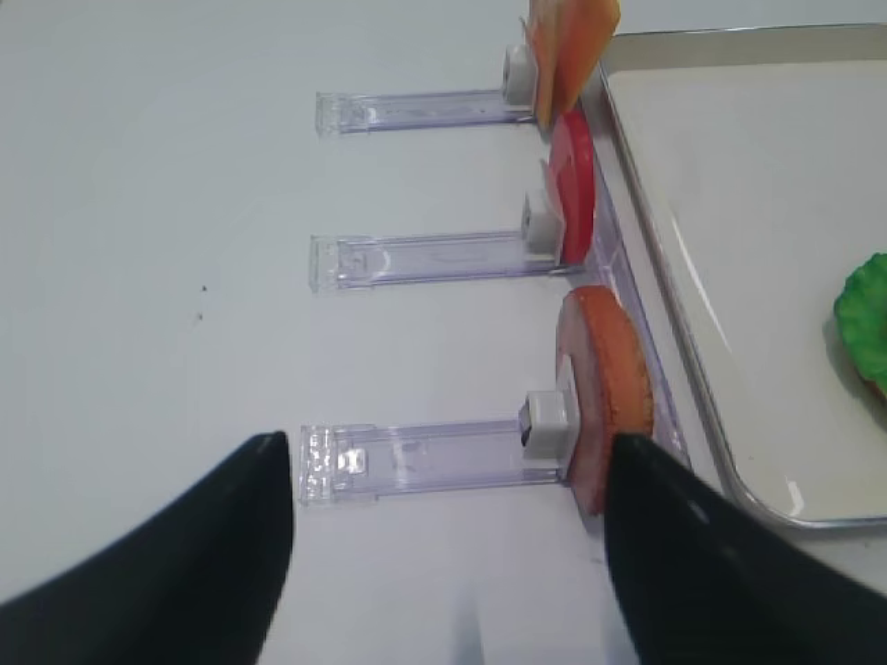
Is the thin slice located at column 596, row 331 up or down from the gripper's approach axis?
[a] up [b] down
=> b
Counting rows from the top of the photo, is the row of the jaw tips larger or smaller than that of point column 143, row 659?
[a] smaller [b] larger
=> a
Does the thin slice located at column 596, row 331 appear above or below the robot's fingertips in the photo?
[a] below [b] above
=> b
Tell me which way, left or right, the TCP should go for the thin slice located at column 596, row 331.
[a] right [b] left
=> a
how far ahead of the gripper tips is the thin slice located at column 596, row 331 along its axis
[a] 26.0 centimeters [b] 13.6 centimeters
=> b
